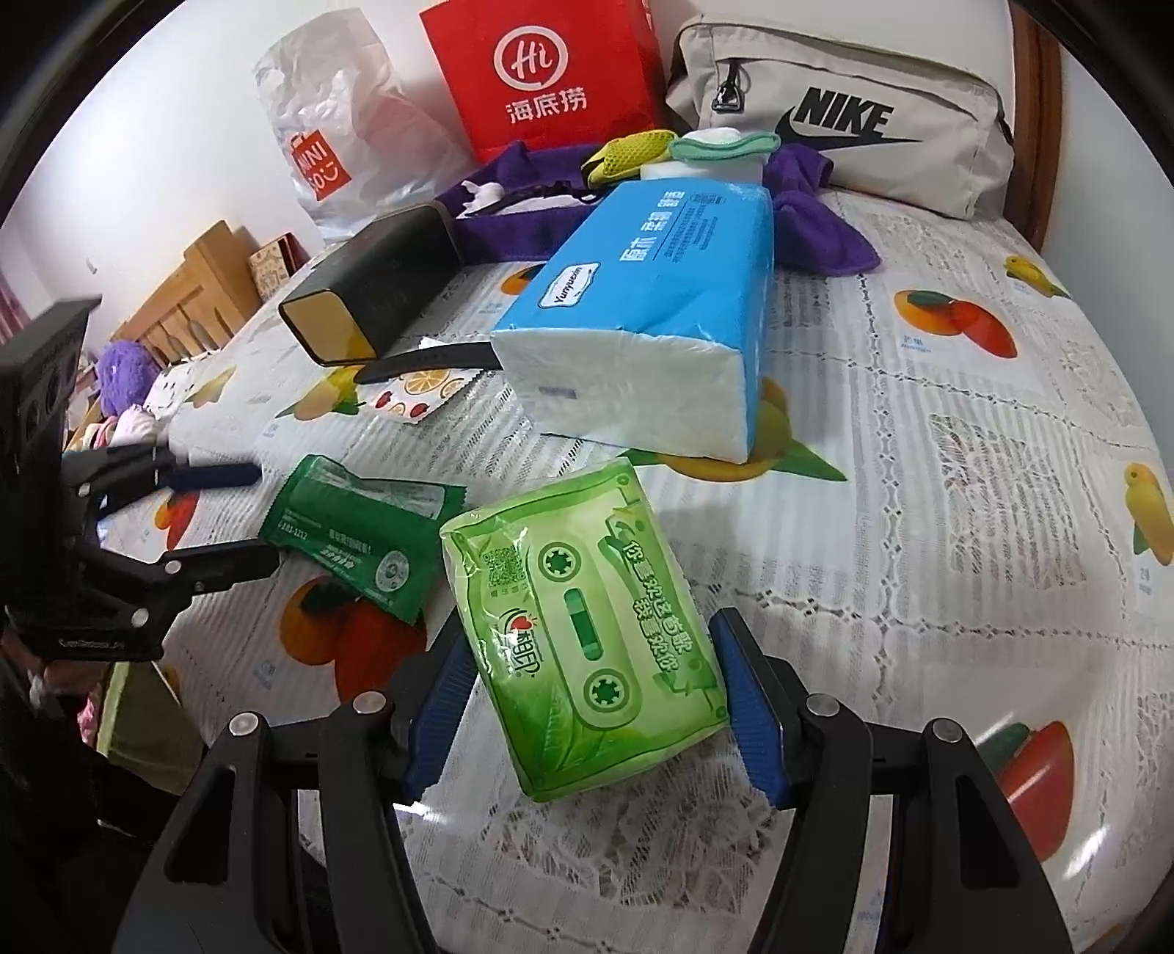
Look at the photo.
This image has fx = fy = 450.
### Teleop here, how wide is the light green tissue pack so I can set the jaws?
Maybe 0.052 meters.

### I'd like the distance from the camera to the light green tissue pack.
Roughly 0.096 meters.

### In three-dimensional space, how far apart are the light green tissue pack at pixel x=588, y=641 and the purple towel at pixel x=813, y=240?
About 0.245 meters, straight-line.

### Tell me the distance from the viewpoint to the purple towel at pixel x=813, y=240.
Roughly 0.206 meters.

